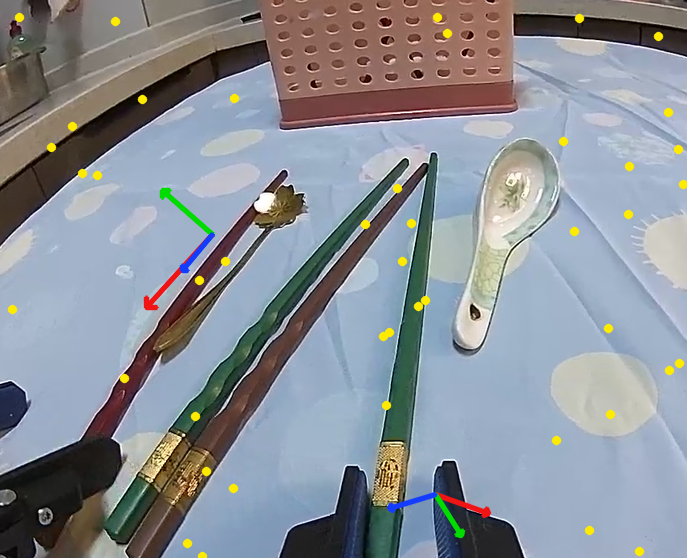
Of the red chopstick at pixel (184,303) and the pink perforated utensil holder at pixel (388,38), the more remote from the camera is the pink perforated utensil holder.
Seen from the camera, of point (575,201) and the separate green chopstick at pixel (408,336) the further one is point (575,201).
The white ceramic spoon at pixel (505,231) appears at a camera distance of 20.5 cm.
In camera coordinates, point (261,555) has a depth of 11.0 cm.
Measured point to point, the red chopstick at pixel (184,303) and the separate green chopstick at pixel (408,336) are 10.0 cm apart.
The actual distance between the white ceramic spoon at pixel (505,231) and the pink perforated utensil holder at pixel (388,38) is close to 20.3 cm.
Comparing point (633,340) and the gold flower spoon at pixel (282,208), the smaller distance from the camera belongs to point (633,340).
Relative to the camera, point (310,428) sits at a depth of 14.1 cm.
